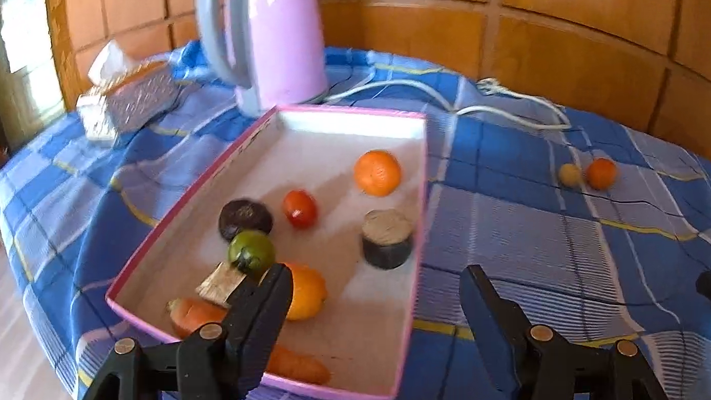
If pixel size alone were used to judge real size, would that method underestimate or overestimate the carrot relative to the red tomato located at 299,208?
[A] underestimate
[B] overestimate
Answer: [B] overestimate
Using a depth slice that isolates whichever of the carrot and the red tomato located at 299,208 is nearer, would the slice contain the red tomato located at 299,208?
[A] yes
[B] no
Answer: [B] no
